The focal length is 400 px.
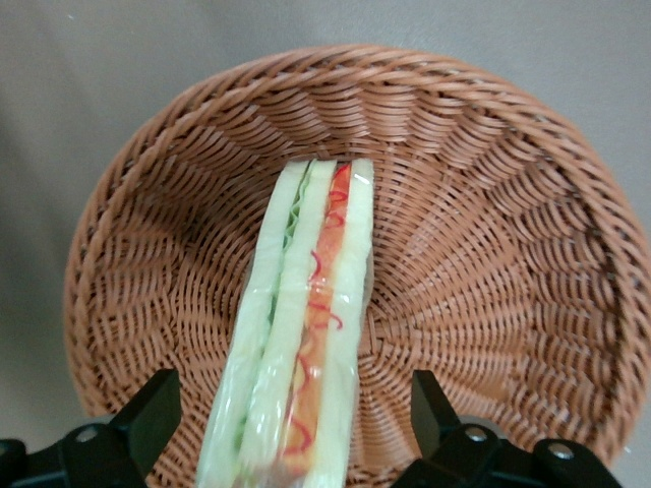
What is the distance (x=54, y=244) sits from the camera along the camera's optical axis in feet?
0.808

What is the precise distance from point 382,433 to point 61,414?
0.742 feet

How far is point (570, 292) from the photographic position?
0.677ft

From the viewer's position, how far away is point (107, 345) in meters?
0.214

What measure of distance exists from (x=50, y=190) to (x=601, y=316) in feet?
1.034

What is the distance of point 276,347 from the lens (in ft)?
0.483

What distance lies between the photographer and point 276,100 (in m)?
0.178

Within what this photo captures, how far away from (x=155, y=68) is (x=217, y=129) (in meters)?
0.069

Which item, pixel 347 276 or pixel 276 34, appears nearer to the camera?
pixel 347 276

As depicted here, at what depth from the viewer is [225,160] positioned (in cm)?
20.6

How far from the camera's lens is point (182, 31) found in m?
0.211

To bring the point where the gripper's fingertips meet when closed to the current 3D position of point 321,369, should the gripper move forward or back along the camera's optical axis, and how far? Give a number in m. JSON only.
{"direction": "back", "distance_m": 0.019}

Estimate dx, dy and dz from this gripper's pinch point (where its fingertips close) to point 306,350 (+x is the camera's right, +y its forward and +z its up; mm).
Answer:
(4, -16, 15)

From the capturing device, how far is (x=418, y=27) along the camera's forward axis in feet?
0.669

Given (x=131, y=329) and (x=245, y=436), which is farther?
(x=131, y=329)

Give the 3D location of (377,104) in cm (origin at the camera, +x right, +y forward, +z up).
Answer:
(2.3, 18.6, 6.9)

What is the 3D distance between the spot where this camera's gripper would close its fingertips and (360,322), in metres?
0.034

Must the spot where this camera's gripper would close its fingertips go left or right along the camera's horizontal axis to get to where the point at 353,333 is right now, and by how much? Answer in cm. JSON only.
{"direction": "right", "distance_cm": 2.2}

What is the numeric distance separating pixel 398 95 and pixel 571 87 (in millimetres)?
101

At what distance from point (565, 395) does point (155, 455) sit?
209mm

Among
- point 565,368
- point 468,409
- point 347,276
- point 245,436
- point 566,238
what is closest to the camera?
point 245,436

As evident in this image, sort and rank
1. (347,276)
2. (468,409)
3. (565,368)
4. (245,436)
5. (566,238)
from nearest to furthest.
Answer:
1. (245,436)
2. (347,276)
3. (566,238)
4. (565,368)
5. (468,409)

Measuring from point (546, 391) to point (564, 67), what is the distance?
17.9 centimetres

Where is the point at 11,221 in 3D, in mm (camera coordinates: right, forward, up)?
(-197, 244, 18)

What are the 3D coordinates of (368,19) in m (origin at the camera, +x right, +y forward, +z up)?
(0.021, 0.204, 0.119)

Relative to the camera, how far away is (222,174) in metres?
0.215
